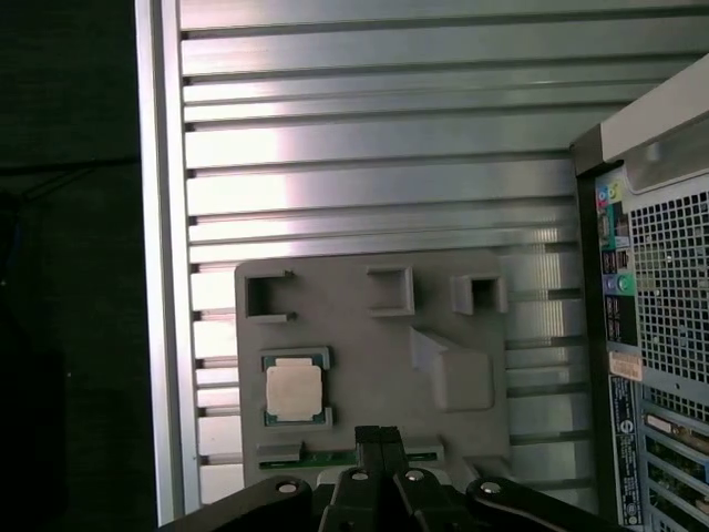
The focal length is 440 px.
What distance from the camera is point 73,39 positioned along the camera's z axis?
1.220 m

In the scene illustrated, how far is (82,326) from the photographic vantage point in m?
1.189

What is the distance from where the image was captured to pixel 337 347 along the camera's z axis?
36.0 cm

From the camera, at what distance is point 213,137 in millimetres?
371

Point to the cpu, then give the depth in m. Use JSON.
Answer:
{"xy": [294, 391], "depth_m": 0.343}

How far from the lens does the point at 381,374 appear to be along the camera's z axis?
36.0 centimetres

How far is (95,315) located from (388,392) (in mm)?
1106

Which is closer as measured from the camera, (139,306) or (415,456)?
(415,456)

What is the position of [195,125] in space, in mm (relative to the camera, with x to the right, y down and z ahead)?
(-134, -124, 374)

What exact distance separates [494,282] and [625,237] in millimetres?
100

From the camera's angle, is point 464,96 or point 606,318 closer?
point 606,318

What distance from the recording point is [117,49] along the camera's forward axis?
1218mm

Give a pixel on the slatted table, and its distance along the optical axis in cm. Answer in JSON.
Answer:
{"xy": [366, 133], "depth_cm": 37.2}

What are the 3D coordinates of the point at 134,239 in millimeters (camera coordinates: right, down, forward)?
(-597, -84, 1198)

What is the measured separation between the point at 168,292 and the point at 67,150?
111.5cm

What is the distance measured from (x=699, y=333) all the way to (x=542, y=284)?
0.401 feet

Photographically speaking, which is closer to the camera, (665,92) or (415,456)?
(665,92)

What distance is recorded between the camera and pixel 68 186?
120.6 centimetres

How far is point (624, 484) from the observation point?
13.73 inches

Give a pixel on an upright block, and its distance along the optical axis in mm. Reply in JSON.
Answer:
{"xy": [452, 376], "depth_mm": 221}
